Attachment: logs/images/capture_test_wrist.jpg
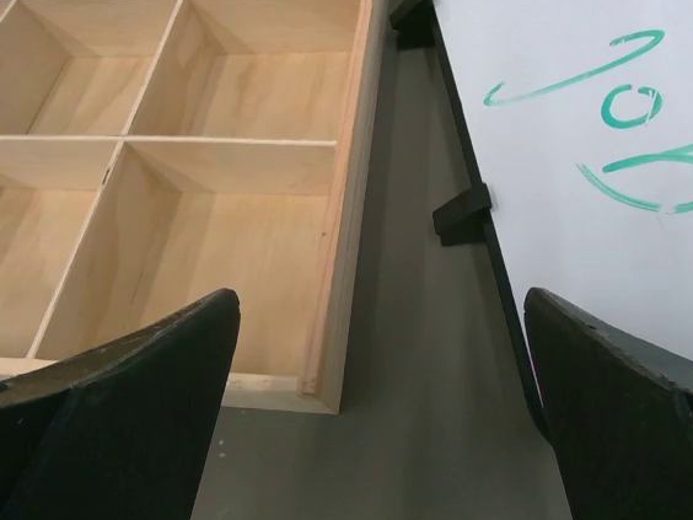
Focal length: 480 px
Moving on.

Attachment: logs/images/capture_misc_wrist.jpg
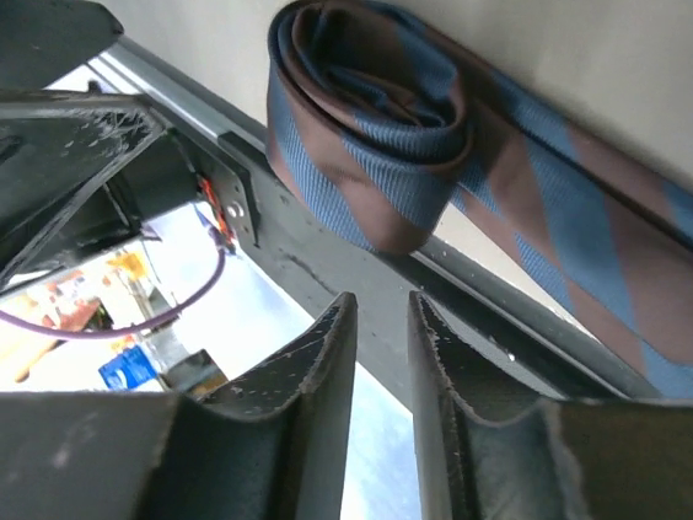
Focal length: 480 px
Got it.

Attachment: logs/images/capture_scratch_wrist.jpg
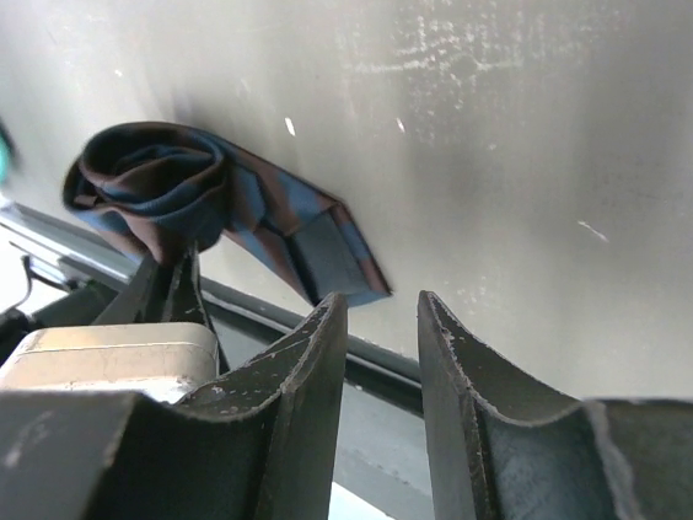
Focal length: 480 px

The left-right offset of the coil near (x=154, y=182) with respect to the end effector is 10.7 centimetres left.
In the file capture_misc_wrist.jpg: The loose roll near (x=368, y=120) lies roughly 5.4 centimetres from the fingertips.
